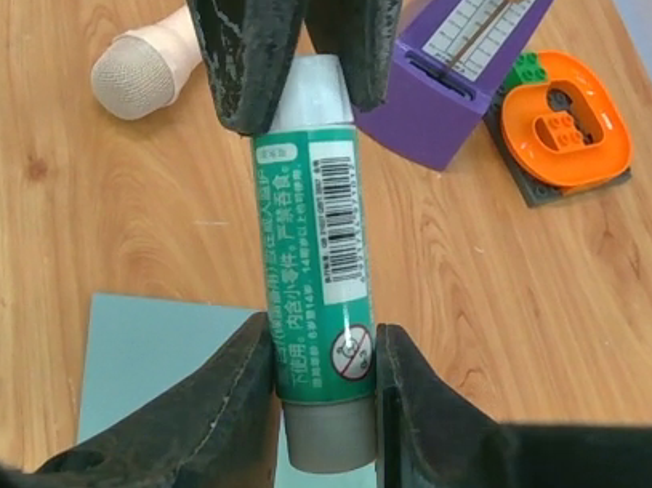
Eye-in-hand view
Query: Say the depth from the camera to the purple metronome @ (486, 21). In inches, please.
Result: 17.1 inches
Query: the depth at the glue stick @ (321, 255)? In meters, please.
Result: 0.116 meters
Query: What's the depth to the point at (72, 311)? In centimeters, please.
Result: 37.8 centimeters
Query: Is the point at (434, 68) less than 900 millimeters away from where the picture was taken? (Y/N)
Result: Y
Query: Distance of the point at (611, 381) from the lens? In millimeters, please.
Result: 505 millimeters
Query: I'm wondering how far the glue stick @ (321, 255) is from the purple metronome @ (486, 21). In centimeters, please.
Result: 36.4 centimeters
